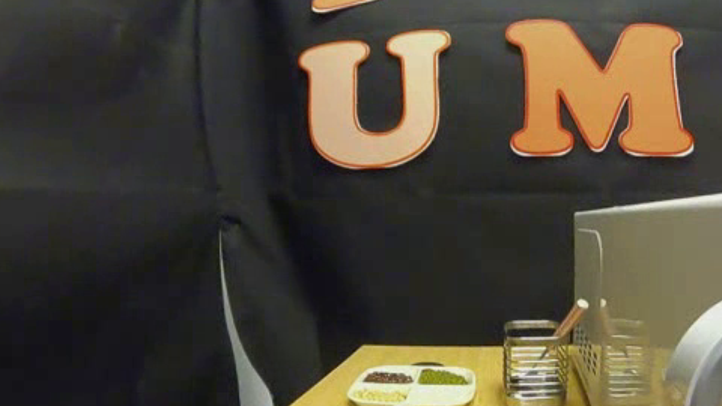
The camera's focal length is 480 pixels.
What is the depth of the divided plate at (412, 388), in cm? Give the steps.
True size ≈ 16.6 cm
Edges: (349, 388), (476, 388)
Size in pixels = 476 - 349 = 127 px
Distance from the camera = focal length · true size / size in pixels = 480 · 16.6 / 127 = 62.7 cm
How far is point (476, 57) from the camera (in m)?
0.898
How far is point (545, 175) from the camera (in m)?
0.886
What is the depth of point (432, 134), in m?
0.923
